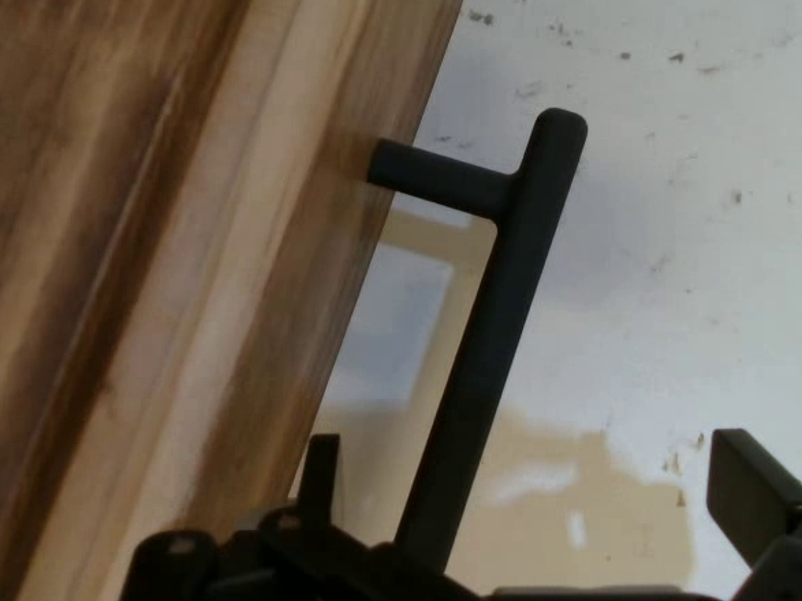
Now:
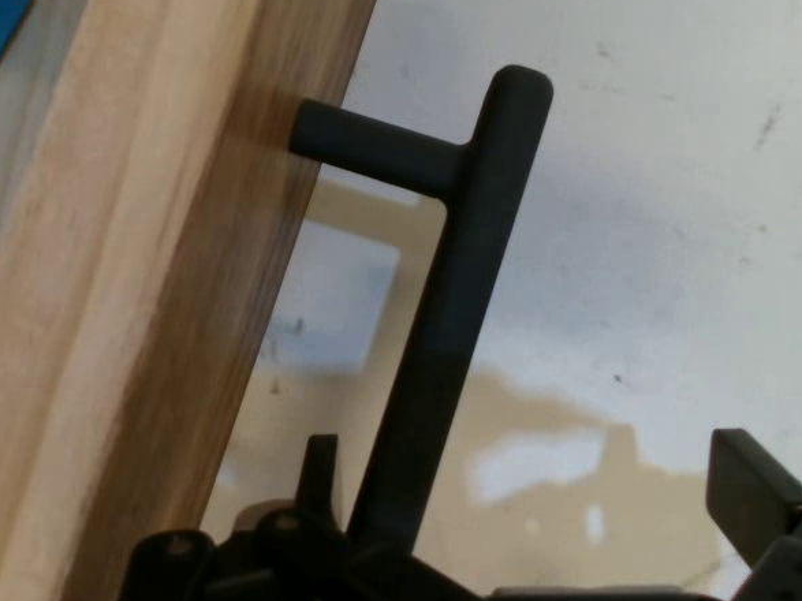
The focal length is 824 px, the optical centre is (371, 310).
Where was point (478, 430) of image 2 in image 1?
out of view
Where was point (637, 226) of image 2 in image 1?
out of view
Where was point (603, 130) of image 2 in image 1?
out of view
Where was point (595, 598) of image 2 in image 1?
on the gripper
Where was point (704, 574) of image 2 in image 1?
out of view
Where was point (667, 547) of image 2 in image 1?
out of view
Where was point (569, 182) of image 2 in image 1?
out of view
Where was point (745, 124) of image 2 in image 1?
out of view
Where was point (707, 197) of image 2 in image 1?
out of view
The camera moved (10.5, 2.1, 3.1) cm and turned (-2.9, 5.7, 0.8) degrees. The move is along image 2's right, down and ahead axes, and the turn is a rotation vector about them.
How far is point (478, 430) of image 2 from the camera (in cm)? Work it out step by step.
In image 1: out of view, so can't triangulate
Estimated depth ~ 25.3 cm
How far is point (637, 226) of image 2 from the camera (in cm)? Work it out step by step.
In image 1: out of view, so can't triangulate
Estimated depth ~ 25.9 cm
